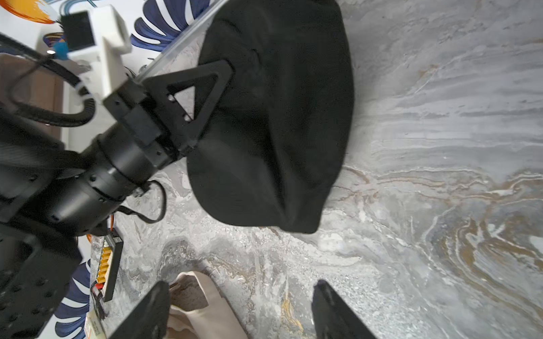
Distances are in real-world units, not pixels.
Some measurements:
Q1. How far is the spot at (324, 63) to the spot at (238, 293)?
A1. 251 mm

Q2. Give me the direct distance from the spot at (383, 49) to the spot at (352, 250).
A2. 164 mm

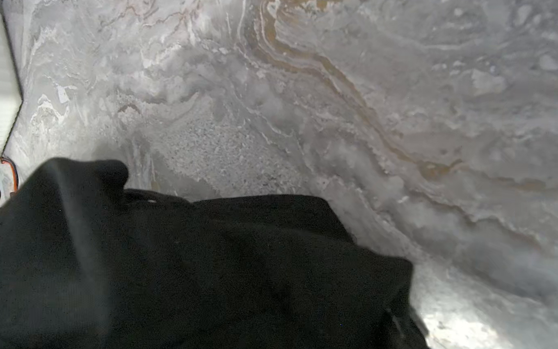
Q3. How far is the spot at (467, 218) to the spot at (398, 128)?
A3. 41 mm

Q4. Give me the direct distance from the spot at (179, 15) to the spot at (104, 26).
A4. 116 mm

